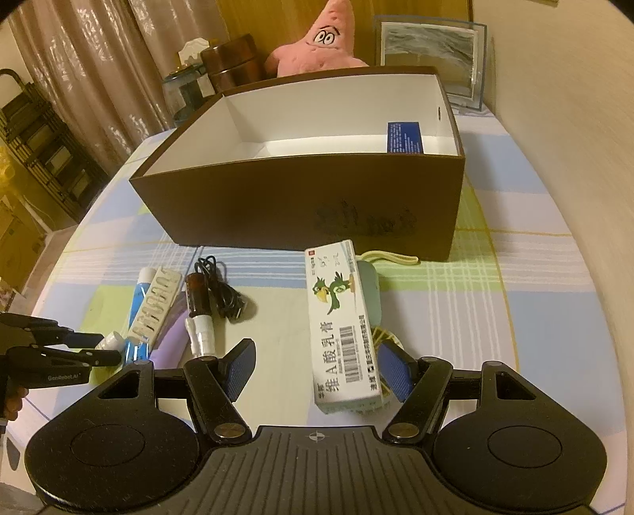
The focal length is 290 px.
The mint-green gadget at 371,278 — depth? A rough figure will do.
25 cm
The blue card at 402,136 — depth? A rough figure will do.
30 cm
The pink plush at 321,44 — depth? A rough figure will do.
41 cm
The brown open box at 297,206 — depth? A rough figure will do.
26 cm
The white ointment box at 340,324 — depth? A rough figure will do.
19 cm
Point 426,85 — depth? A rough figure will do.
33 cm
